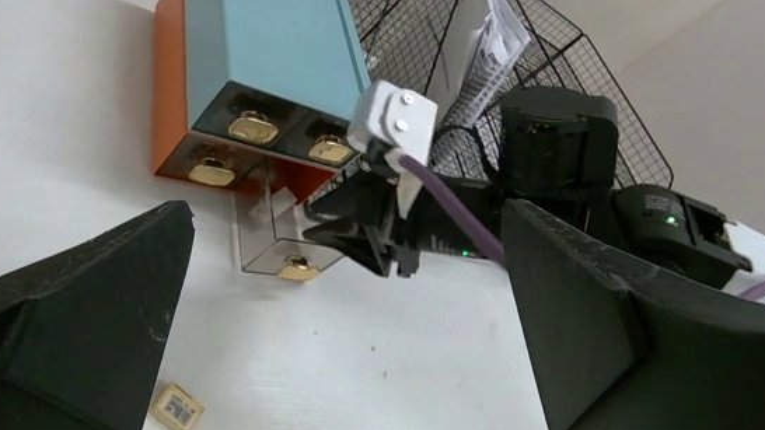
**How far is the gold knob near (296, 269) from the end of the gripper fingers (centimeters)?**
35.4 cm

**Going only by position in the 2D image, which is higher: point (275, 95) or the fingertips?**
point (275, 95)

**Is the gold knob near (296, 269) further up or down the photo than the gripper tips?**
down

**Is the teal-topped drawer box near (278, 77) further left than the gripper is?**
yes

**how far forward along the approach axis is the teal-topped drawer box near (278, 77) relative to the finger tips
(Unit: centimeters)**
25.1 cm

